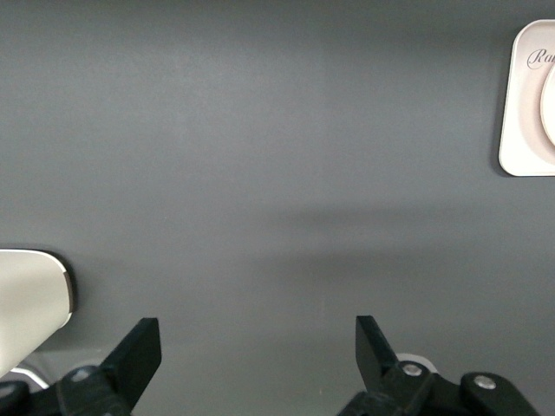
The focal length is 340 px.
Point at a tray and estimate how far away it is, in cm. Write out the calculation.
Position in the image: (520, 121)
Endpoints: (526, 25), (526, 176)
Size in pixels = 176 - 25 = 151 px
True size ≈ 21.8 cm
Depth = focal length * true size / size in pixels = 340 * 21.8 / 151 = 49.1 cm
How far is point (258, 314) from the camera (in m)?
0.565
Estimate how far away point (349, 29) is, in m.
0.475
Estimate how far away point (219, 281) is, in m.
0.550
